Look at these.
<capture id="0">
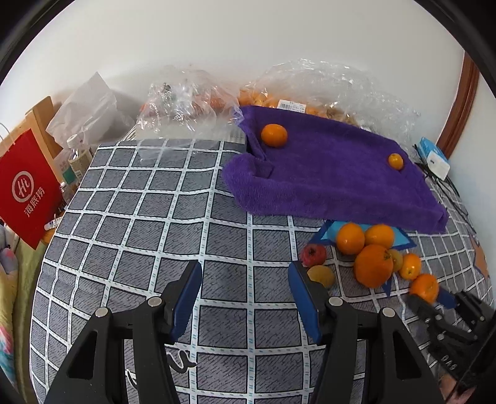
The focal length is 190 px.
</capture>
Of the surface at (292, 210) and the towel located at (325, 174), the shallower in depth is the surface at (292, 210).
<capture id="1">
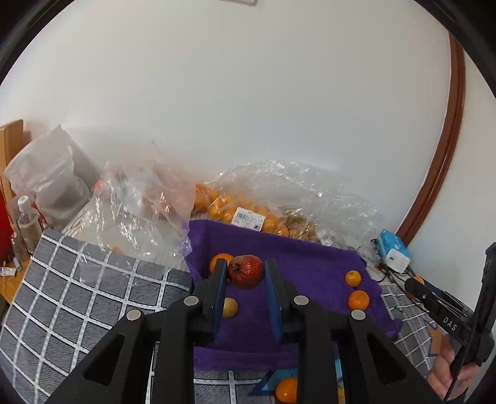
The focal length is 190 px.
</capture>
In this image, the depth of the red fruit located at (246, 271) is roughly 10.9 centimeters.
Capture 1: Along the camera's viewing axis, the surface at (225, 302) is 20.3 centimeters out.
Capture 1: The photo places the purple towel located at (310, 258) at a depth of 34.5 centimeters.
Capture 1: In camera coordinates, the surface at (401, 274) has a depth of 42.0 centimeters.
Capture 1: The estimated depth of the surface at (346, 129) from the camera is 39.3 centimeters.
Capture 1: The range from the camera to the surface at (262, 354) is 14.8 centimeters.
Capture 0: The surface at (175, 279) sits 15.0 centimeters from the camera.
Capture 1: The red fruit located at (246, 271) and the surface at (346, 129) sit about 45.4 centimeters from each other.
